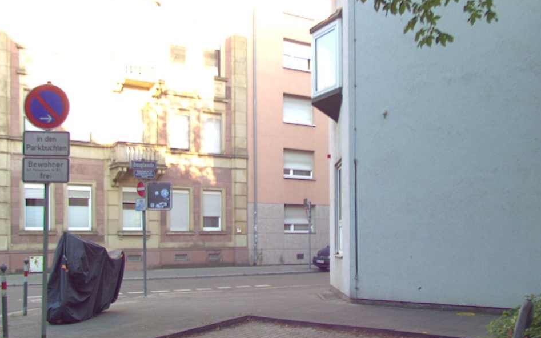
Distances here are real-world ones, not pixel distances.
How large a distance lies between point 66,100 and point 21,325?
4.23 meters

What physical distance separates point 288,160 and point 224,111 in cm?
427

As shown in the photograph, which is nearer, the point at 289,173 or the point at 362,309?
the point at 362,309

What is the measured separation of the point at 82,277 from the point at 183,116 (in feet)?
56.0

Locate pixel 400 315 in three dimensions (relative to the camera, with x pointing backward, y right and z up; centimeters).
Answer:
(-969, 222, -244)

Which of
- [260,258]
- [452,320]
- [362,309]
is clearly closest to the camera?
[452,320]

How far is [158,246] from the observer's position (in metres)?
24.4

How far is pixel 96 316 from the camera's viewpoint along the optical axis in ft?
33.1

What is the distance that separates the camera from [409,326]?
27.7 feet

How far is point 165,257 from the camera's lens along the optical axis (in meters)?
24.5

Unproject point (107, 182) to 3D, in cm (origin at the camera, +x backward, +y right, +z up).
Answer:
(-2350, -680, -54)

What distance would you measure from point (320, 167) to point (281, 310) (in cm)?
2001

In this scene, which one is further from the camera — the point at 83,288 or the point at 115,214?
the point at 115,214

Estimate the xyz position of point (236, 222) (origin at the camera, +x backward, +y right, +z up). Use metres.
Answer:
(-26.68, -1.64, -2.46)

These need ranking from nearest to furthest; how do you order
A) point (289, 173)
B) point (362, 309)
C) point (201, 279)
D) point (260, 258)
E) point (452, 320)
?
point (452, 320) → point (362, 309) → point (201, 279) → point (260, 258) → point (289, 173)

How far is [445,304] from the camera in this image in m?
10.0

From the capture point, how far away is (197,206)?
25.8m

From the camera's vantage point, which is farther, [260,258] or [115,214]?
[260,258]

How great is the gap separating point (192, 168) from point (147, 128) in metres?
2.75

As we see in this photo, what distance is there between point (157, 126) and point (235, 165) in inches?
166

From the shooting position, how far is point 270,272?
2566 centimetres

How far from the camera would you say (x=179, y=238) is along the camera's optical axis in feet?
82.5

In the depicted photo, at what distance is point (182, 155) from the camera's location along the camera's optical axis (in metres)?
25.7
